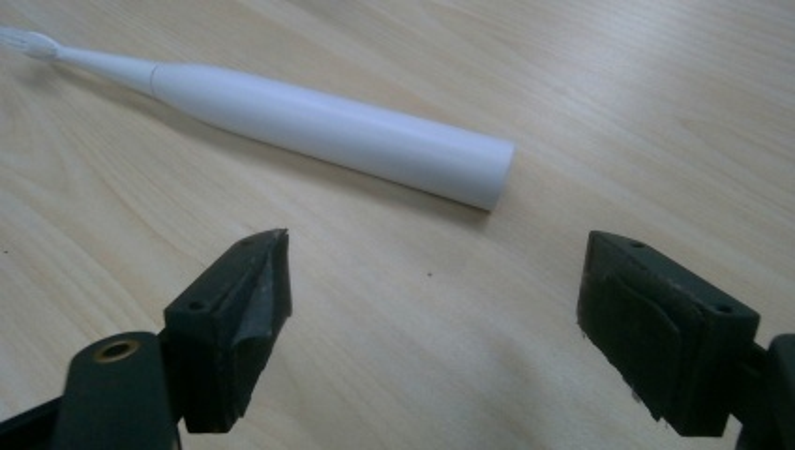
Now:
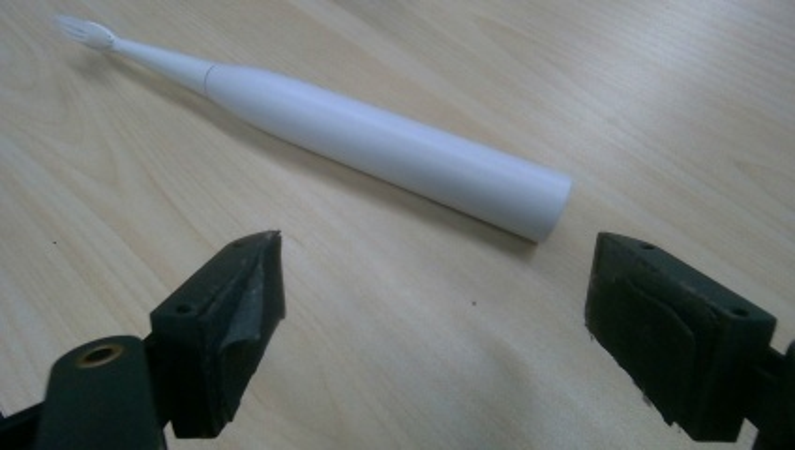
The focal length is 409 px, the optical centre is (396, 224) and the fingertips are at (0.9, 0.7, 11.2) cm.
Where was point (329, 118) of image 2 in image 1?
[276, 106]
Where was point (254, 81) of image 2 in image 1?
[200, 78]
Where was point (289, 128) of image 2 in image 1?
[237, 120]
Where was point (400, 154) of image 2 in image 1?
[347, 135]
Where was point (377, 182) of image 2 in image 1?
[329, 166]
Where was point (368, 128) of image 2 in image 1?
[314, 112]
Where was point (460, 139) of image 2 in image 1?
[405, 116]
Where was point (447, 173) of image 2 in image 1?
[393, 149]
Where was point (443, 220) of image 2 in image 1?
[396, 197]
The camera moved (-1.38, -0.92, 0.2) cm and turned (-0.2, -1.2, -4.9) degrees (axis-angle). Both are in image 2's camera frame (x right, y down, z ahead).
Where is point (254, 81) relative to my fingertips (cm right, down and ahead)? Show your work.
Match in image 1: (200, 78)
Lens distortion: small
Without the rotation = (200, 78) rotated by (0.2, 1.2, 4.9) degrees = (223, 62)
Parallax in x = 223 - 254 = -31 px
Pixels from centre = 223 - 396 = -173 px
Depth = (focal length * move right - pixels from centre * move ahead) / parallax = (409 * (-1.38) - (-173) * 0.2) / (-31) = (-564.42 - (-34.6)) / (-31) = -529.82 / (-31) = 17.1 cm
Right of the camera = (x - centre x) * depth / focal length = (254 - 396) * 17.1 / 409 = -5.9 cm
Down from the camera = (y - centre y) * depth / focal length = (81 - 224) * 17.1 / 409 = -6.0 cm
Offset = (right, down, depth) - fingertips = (-5.9, -6.0, 17.1) - (0.9, 0.7, 11.2) = (-6.8, -6.7, 5.9) cm
Would the fingertips close on that exact spot? no
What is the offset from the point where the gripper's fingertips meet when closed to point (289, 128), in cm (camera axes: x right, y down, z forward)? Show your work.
Match in image 1: (237, 120)
Lens distortion: small
Without the rotation = (237, 120) rotated by (0.2, 1.2, 4.9) degrees = (256, 107)
Parallax in x = 256 - 289 = -33 px
Pixels from centre = 256 - 396 = -140 px
Depth = (focal length * move right - pixels from centre * move ahead) / parallax = (409 * (-1.38) - (-140) * 0.2) / (-33) = (-564.42 - (-28)) / (-33) = -536.42 / (-33) = 16.3 cm
Right of the camera = (x - centre x) * depth / focal length = (289 - 396) * 16.3 / 409 = -4.3 cm
Down from the camera = (y - centre y) * depth / focal length = (128 - 224) * 16.3 / 409 = -3.8 cm
Offset = (right, down, depth) - fingertips = (-4.3, -3.8, 16.3) - (0.9, 0.7, 11.2) = (-5.2, -4.5, 5.1) cm
Would the fingertips close on that exact spot? no
